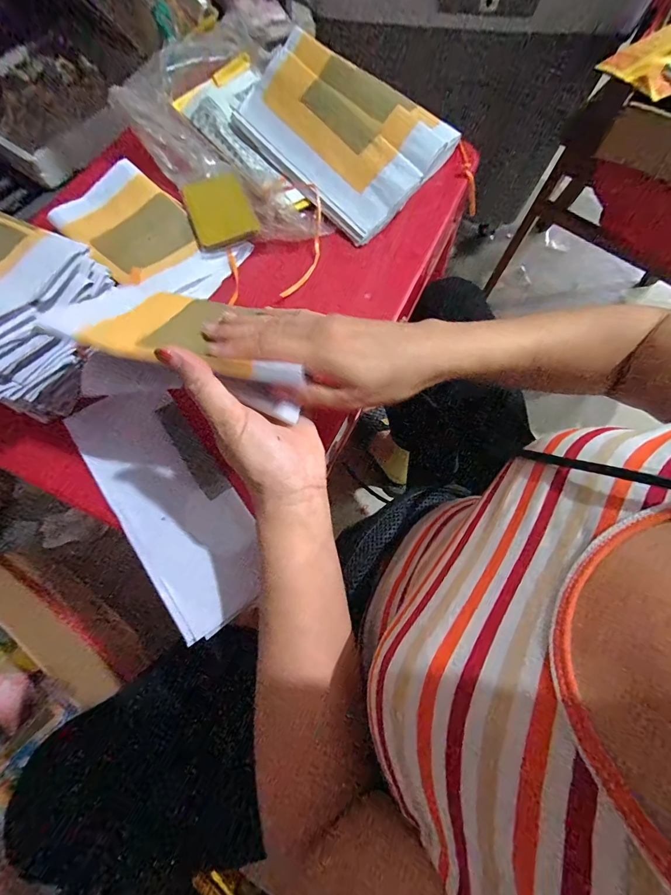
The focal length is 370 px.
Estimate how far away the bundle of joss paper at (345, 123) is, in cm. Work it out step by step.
Edges: (260, 77), (414, 194)
True size ≈ 23.7 cm
Apparent size = sqrt((414 - 260)^2 + (194 - 77)^2) = 193 px
Depth = focal length * true size / apparent size = 370 * 23.7 / 193 = 45.4 cm
